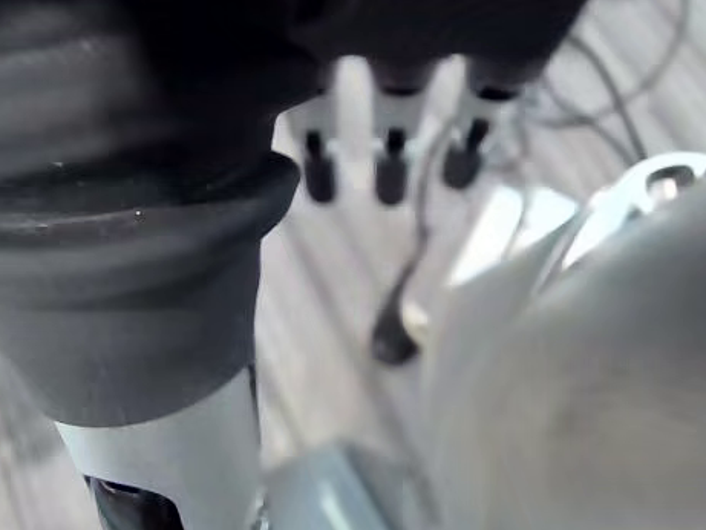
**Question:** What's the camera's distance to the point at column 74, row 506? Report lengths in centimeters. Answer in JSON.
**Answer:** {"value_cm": 61.8}

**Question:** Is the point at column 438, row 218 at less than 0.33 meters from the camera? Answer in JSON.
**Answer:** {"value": false}

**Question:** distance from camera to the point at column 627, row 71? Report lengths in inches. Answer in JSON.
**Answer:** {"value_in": 23.6}

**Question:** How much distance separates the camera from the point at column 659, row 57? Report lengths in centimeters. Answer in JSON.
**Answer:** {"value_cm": 59.1}

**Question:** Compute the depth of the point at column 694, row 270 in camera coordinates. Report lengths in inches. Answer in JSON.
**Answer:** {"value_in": 4.3}

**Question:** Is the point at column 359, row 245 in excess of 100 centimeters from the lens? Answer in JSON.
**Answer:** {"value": false}

